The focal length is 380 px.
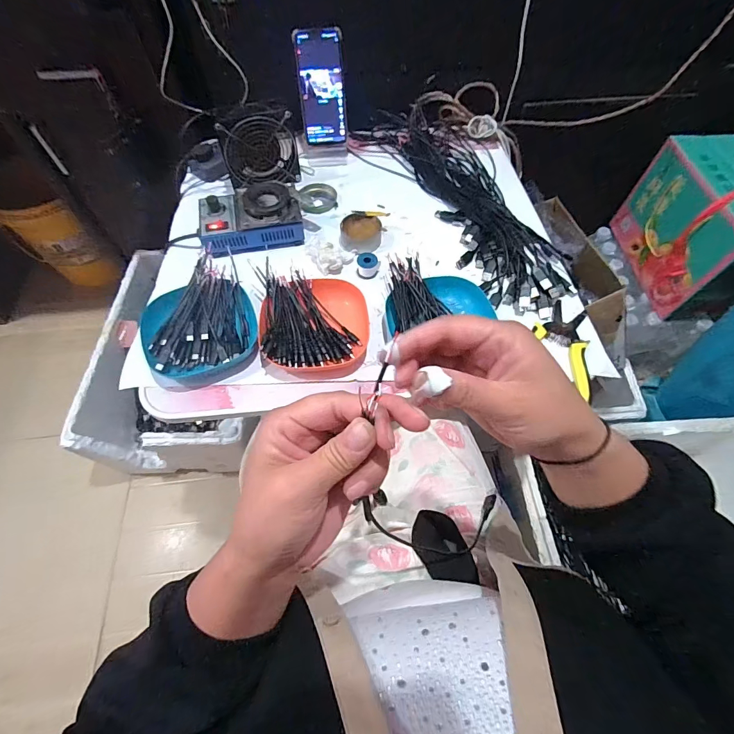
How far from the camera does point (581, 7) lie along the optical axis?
65.8 cm

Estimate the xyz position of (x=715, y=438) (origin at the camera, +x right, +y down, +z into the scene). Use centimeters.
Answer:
(61.1, 12.5, 66.5)

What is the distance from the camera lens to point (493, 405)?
22.1 cm

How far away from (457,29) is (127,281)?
87.8 cm

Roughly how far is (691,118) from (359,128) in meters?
0.708

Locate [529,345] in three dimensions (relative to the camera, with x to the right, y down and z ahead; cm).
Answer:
(9.8, -1.3, 22.9)

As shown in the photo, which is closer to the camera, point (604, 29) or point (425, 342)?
point (425, 342)

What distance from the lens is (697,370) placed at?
73.6 centimetres

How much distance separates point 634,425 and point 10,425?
1.610 metres

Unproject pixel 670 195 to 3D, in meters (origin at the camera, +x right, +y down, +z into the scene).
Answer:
(0.662, -0.375, 0.830)

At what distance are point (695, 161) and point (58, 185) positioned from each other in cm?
134.2

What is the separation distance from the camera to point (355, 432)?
20.5cm

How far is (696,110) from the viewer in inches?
31.31

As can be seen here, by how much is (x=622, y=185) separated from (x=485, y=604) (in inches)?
41.27

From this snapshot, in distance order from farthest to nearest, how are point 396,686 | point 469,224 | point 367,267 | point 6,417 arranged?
point 6,417 > point 469,224 > point 367,267 > point 396,686

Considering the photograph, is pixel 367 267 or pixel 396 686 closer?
pixel 396 686

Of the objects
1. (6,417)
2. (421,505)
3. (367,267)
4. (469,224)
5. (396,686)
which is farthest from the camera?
(6,417)

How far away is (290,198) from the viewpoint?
22.75 inches

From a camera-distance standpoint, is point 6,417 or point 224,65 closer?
point 224,65

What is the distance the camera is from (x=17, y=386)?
45.84 inches

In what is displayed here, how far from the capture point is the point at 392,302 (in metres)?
0.504

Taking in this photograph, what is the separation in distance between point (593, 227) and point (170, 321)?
3.484 ft

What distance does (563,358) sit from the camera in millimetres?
491
